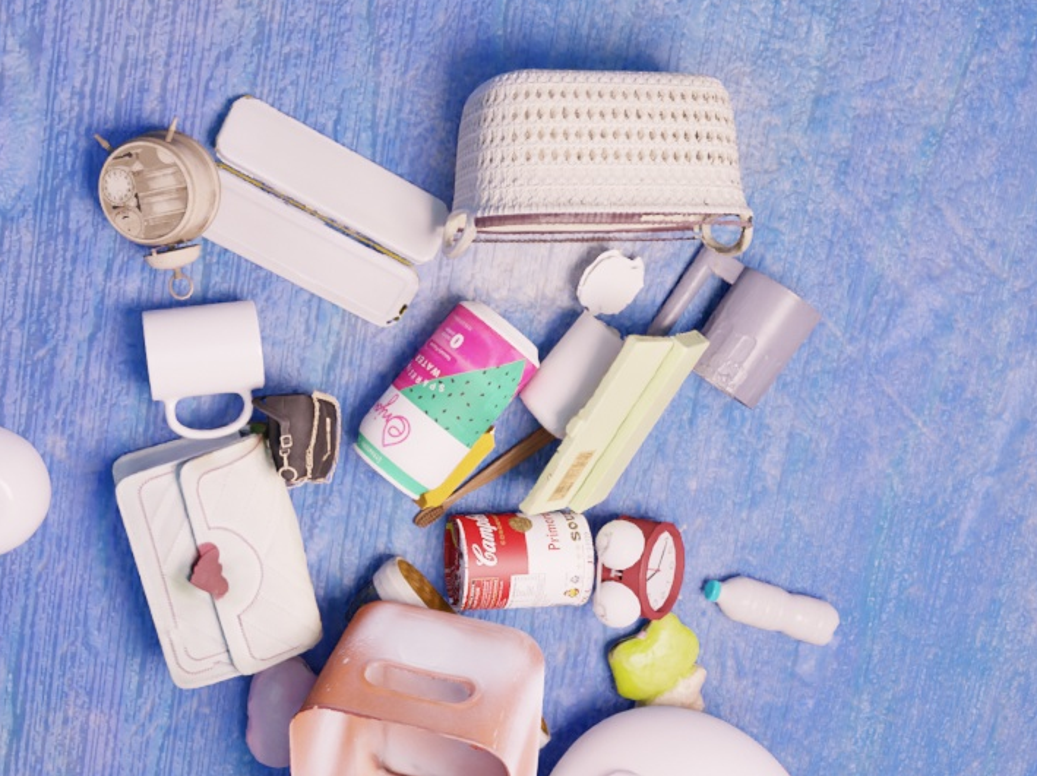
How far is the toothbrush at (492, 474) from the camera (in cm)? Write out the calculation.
Opposite edges: (415, 524), (549, 432)
Physical size parallel to the image plane: about 14.8 cm
Size in the image = sqrt((549 - 415)^2 + (524 - 432)^2) = 163 px
Focal length: about 1340 px
Distance = focal length * physical size / size in the image = 1340 * 14.8 / 163 = 121.7 cm
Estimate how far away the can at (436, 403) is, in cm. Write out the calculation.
Opposite edges: (514, 328), (388, 481)
Physical size parallel to the image plane: about 17.2 cm
Size in the image = sqrt((514 - 388)^2 + (481 - 328)^2) = 198 px
Distance = focal length * physical size / size in the image = 1340 * 17.2 / 198 = 116.4 cm
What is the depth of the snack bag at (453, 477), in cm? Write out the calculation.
Opposite edges: (420, 510), (495, 436)
Physical size parallel to the image plane: about 9.4 cm
Size in the image = sqrt((495 - 420)^2 + (510 - 436)^2) = 105 px
Distance = focal length * physical size / size in the image = 1340 * 9.4 / 105 = 120.0 cm
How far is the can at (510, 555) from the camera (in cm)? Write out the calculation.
Opposite edges: (444, 563), (594, 558)
Physical size parallel to the image plane: about 13.5 cm
Size in the image = sqrt((594 - 444)^2 + (563 - 558)^2) = 150 px
Distance = focal length * physical size / size in the image = 1340 * 13.5 / 150 = 120.6 cm
